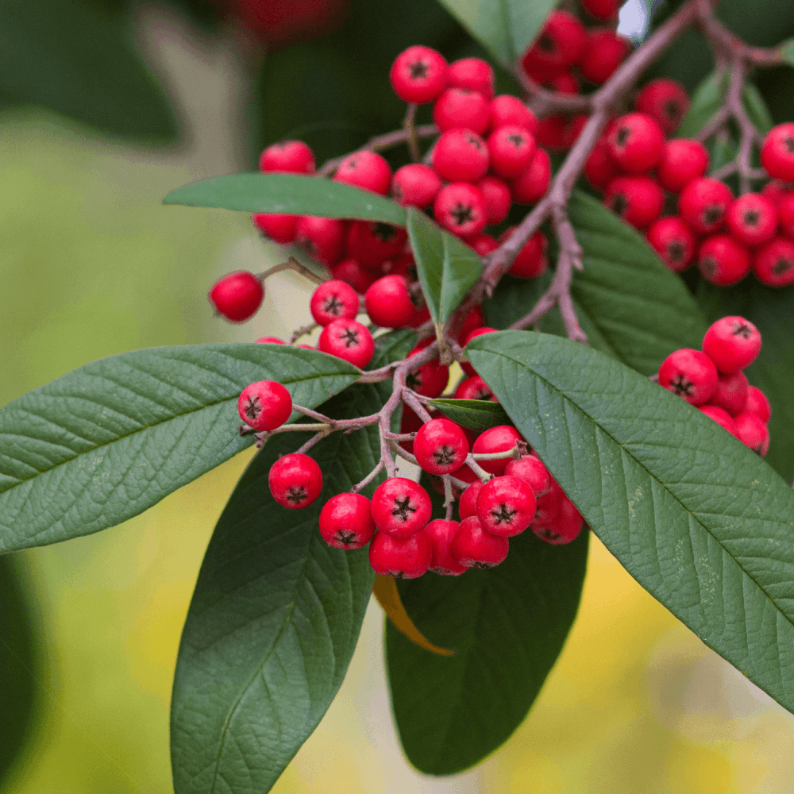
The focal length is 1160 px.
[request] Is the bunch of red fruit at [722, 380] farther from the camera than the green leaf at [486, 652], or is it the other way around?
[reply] the green leaf
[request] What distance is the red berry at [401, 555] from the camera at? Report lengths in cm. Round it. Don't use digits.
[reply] twelve centimetres
